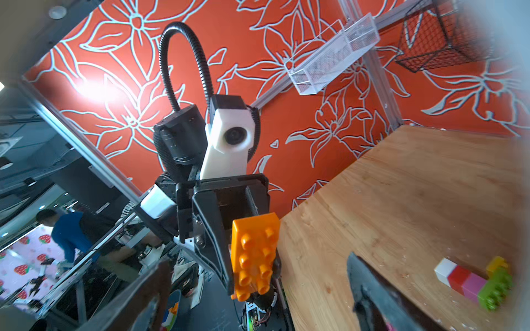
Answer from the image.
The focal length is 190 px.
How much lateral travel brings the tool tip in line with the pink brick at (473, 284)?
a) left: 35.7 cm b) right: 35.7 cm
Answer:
b
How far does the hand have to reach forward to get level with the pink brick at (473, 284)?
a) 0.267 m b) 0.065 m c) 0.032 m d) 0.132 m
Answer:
d
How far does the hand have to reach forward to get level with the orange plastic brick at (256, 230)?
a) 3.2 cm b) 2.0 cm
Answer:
a
